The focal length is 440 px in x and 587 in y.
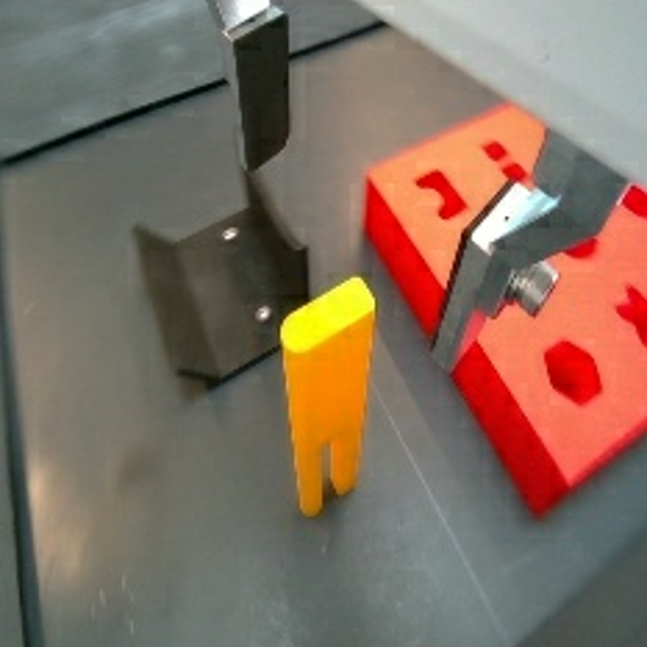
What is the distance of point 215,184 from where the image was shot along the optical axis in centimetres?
43.5

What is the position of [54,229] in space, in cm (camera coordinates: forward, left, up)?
(40.8, 25.7, 6.8)

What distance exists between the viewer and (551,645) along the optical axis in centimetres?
24.1

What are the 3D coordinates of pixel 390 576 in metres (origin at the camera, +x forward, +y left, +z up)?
(0.273, -0.042, -0.119)

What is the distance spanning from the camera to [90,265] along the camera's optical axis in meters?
0.39

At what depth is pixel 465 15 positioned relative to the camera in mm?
70

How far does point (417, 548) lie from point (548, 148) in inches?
9.14

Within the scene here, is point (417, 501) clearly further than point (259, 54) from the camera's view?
Yes

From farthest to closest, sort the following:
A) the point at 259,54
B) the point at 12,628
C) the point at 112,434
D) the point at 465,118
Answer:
1. the point at 465,118
2. the point at 112,434
3. the point at 12,628
4. the point at 259,54

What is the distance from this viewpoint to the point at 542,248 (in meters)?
0.10

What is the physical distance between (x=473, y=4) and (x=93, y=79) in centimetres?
50.8

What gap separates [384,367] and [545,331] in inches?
4.52

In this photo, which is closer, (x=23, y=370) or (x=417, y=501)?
(x=417, y=501)

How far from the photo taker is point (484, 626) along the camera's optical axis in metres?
0.26

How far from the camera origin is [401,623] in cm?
26.2

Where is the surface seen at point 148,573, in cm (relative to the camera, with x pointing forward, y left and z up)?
(27.3, 11.1, -11.9)

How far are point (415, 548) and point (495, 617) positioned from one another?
0.05 meters

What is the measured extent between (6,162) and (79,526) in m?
0.33

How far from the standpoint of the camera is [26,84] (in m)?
0.44

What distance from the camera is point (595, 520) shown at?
0.29m

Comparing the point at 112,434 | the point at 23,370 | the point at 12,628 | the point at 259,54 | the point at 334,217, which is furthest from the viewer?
the point at 334,217

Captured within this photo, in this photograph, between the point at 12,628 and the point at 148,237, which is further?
the point at 148,237

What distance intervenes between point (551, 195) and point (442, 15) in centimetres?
4.1
